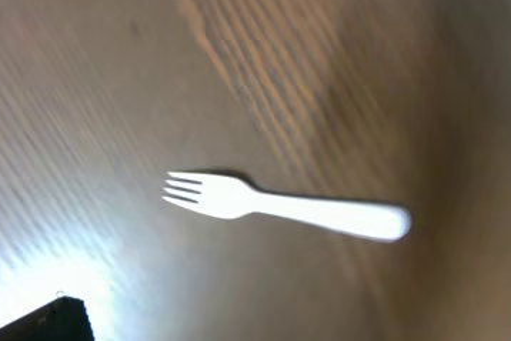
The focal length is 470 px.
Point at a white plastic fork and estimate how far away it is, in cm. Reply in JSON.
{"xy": [219, 196], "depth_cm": 29.8}
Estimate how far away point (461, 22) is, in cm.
32.9
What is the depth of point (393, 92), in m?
0.321
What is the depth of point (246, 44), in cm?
30.5
